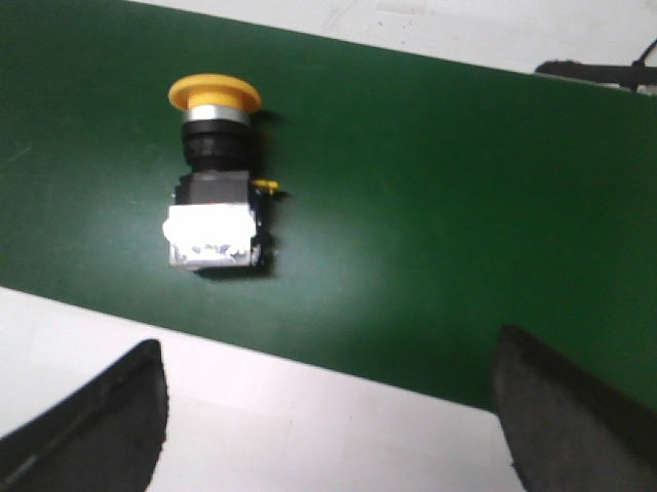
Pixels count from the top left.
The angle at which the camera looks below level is 80 deg.
